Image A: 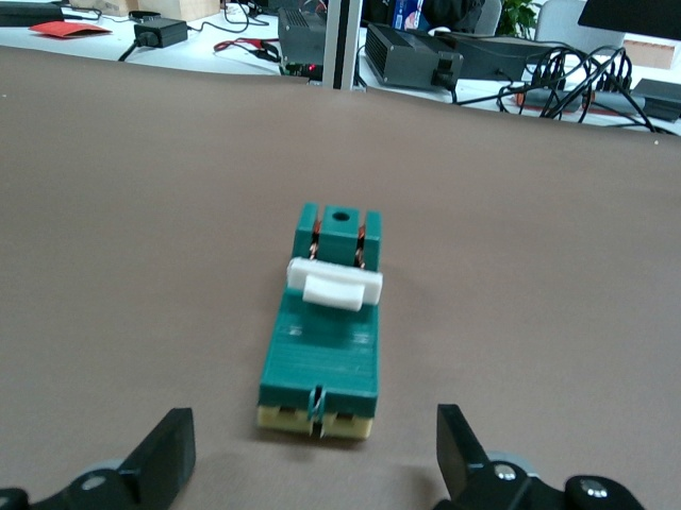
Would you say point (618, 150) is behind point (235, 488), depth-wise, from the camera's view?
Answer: Yes.
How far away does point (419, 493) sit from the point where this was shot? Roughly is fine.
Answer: 144 mm.
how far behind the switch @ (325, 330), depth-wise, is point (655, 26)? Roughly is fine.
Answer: 512 mm.
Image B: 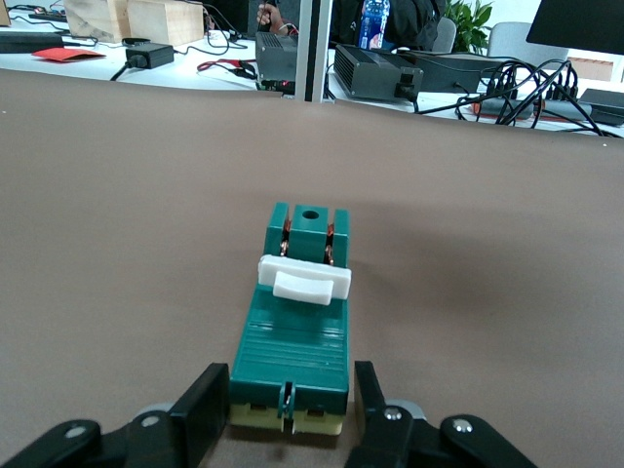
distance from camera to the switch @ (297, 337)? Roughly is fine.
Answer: 147 mm.
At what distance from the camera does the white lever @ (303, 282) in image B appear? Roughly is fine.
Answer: 146 mm.
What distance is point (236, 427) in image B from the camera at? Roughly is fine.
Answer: 143 mm.
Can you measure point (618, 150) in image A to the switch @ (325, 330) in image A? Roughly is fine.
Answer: 495 mm.
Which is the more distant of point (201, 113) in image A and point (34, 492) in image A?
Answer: Point (201, 113) in image A.
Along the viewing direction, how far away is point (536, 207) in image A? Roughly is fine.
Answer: 339 mm.
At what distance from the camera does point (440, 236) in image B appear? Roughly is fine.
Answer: 276 mm.
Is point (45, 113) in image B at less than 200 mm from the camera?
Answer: No.
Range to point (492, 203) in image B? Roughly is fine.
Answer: 333 mm.
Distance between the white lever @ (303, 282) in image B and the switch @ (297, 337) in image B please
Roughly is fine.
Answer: 22 mm.
